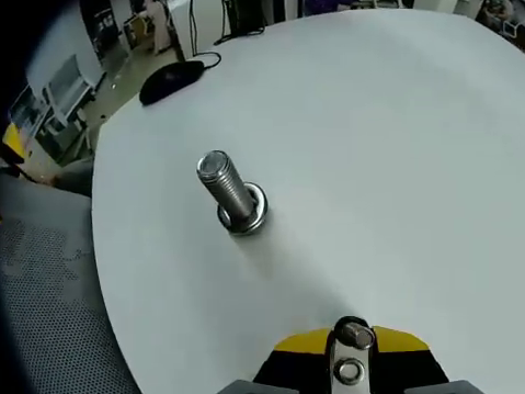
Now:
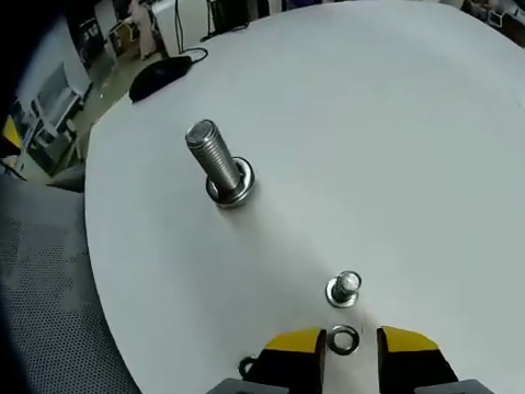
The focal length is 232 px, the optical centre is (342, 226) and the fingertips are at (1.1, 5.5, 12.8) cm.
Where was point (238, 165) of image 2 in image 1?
[251, 191]
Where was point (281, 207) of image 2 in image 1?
[295, 234]
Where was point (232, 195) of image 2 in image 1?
[246, 224]
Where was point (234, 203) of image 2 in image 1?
[247, 231]
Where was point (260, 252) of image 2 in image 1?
[273, 281]
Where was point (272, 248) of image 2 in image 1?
[286, 277]
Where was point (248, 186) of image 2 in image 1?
[261, 215]
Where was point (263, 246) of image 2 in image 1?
[277, 274]
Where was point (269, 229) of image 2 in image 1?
[283, 257]
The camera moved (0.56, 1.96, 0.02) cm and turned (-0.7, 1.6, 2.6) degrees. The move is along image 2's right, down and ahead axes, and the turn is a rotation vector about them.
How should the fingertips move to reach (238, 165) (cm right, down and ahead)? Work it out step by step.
Match in image 1: (251, 191)
Lens distortion: too large to triangulate
Depth by eye ≈ 14.8 cm
Right of the camera ≈ -7.4 cm
Down from the camera ≈ -4.3 cm
Offset = (right, down, depth) − fingertips = (-7.4, -4.3, 14.8) − (1.1, 5.5, 12.8) = (-8.5, -9.8, 2.0) cm
Between the fingers? no
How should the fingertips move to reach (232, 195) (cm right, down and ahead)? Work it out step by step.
Match in image 1: (246, 224)
Lens distortion: small
Corrected for the turn = (246, 224) rotated by (0.7, -1.6, -2.6) degrees = (238, 226)
Disparity in y = 226 − 195 = 31 px
Pixels from centre = 226 − 226 = 0 px
Depth = (focal length × move down − pixels from centre × move ahead) ÷ disparity = (232 × 1.96 − 0 × 0.02) ÷ 31 = (454.72 − 0) ÷ 31 = 454.72 ÷ 31 = 14.7 cm
Right of the camera ≈ -7.6 cm
Down from the camera ≈ -2.1 cm
Offset = (right, down, depth) − fingertips = (-7.6, -2.1, 14.7) − (1.1, 5.5, 12.8) = (-8.7, -7.6, 1.9) cm
Between the fingers? no
